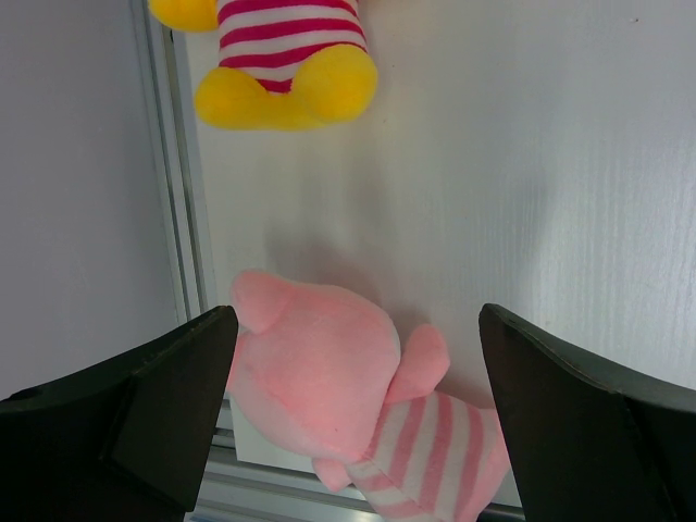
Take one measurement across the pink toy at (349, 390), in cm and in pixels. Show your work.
Real span ≈ 16.6 cm
Opposite edges: (243, 334), (504, 473)
Span in the image = sqrt((504 - 243)^2 + (473 - 334)^2) = 296 px
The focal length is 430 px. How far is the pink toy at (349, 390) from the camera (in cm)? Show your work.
Depth = focal length * real span / span in the image = 430 * 16.6 / 296 = 24.1 cm
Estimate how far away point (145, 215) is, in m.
0.350
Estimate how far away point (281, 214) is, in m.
0.294
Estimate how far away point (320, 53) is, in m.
0.195
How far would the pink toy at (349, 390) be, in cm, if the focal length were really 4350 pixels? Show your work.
Depth = focal length * real span / span in the image = 4350 * 16.6 / 296 = 244.0 cm
